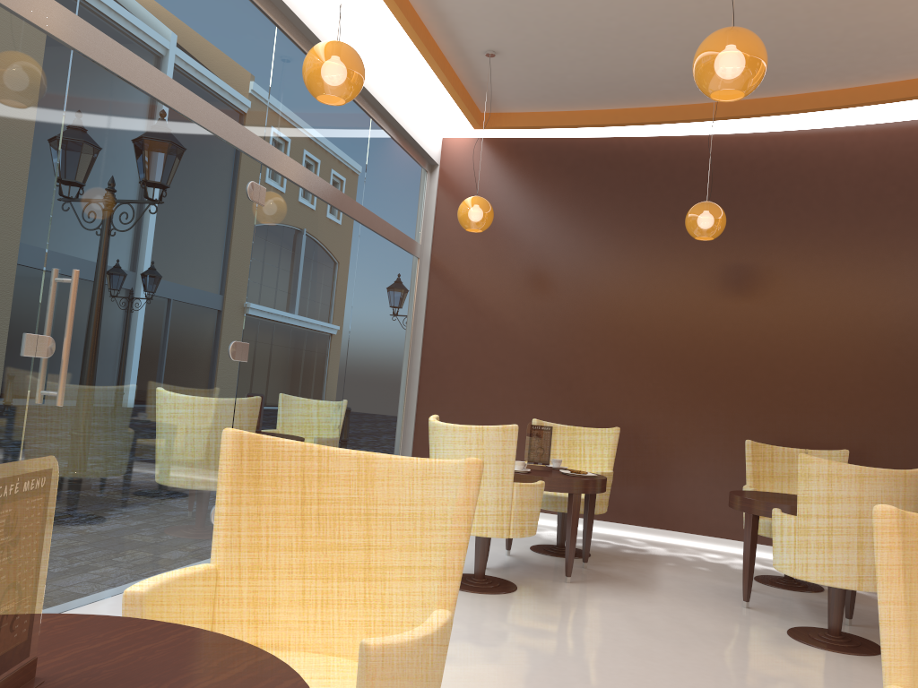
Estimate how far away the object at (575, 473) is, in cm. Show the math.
Opposite edges: (559, 471), (596, 475)
Real size ≈ 26.1 cm
Apparent size = √((596 - 559)² + (475 - 471)²) = 37 px
Focal length ≈ 800 px
Depth = focal length · real size / apparent size = 800 · 26.1 / 37 = 564.3 cm
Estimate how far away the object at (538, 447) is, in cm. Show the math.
Opposite edges: (539, 424), (536, 464)
Real size ≈ 28.1 cm
Apparent size = √((539 - 536)² + (464 - 424)²) = 40 px
Depth = focal length · real size / apparent size = 800 · 28.1 / 40 = 562.0 cm
